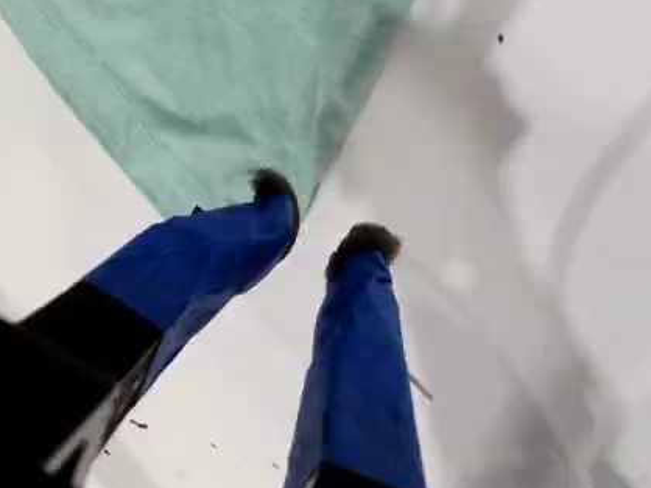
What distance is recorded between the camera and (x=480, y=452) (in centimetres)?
31.7

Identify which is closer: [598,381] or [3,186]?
[598,381]

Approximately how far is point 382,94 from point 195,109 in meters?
0.086

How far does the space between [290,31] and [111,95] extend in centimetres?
9.6

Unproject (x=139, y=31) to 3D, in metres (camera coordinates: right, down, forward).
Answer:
(-0.080, -0.091, 0.338)

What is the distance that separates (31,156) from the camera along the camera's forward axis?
1.248 feet

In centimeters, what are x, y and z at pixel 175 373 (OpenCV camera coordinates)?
(-7.5, 6.4, 37.6)

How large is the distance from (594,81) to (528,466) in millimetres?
153

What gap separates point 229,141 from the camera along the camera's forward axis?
33.3 centimetres

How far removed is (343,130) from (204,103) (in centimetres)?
6.5

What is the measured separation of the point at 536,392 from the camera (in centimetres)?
30.1

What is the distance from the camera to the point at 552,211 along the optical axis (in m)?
0.284

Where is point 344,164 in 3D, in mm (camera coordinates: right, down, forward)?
(8, -32, 314)

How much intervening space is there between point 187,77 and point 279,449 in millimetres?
175

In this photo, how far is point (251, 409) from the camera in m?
0.362

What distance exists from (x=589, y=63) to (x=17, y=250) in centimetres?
29.0

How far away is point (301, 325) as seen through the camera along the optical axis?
13.36 inches

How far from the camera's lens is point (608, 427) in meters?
0.292

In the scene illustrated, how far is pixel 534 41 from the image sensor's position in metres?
0.274

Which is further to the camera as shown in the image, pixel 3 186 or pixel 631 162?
pixel 3 186
